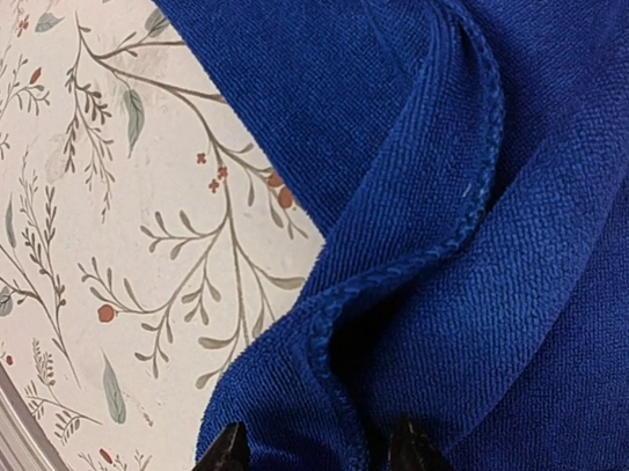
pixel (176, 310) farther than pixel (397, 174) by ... 43 mm
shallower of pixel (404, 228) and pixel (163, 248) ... pixel (404, 228)
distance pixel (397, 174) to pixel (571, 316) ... 56 mm
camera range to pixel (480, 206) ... 78 mm
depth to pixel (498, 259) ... 74 mm
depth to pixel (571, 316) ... 81 mm
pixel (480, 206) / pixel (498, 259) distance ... 12 mm
